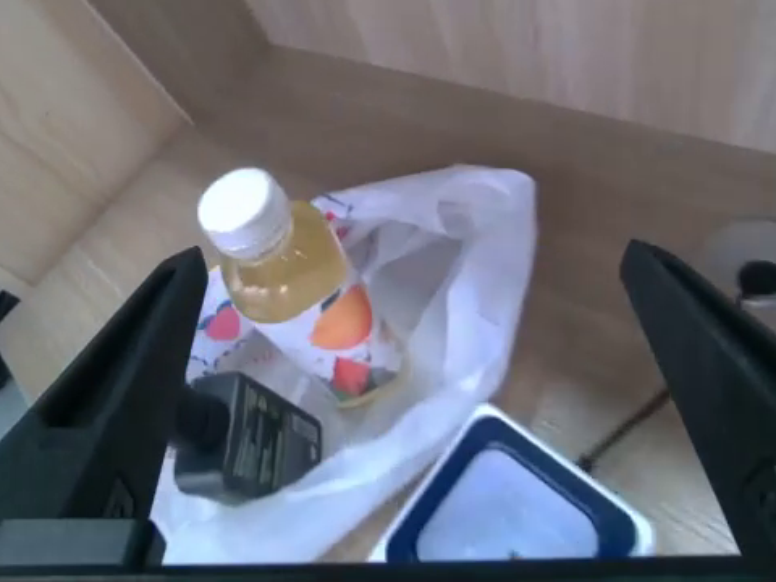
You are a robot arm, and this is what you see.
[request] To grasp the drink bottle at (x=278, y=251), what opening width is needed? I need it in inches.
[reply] Roughly 2.3 in.
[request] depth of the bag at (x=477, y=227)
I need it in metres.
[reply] 0.351 m, roughly.
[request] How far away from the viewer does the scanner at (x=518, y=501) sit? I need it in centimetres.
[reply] About 23.7 cm from the camera.
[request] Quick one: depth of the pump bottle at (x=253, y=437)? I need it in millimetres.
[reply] Roughly 286 mm.
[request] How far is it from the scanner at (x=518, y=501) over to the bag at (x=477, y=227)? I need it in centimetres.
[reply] About 17.8 cm.
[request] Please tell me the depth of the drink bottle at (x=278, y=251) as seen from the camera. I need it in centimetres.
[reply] Around 25.1 cm.
